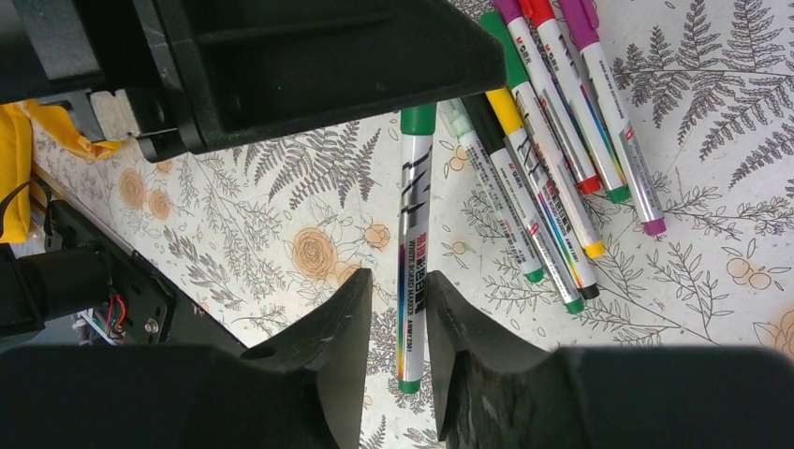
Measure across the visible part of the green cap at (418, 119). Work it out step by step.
Physical span ≈ 1.0 cm
Edges: (401, 119), (434, 119)
Apparent span = 434 - 401 = 33 px
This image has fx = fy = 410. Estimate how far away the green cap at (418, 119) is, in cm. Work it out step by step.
Distance = focal length · physical span / apparent span = 410 · 1.0 / 33 = 12.4 cm
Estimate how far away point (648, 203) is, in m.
0.20
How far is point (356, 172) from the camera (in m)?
0.28
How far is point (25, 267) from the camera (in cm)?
34.4
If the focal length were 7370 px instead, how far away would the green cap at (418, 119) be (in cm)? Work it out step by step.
Distance = focal length · physical span / apparent span = 7370 · 1.0 / 33 = 223.3 cm
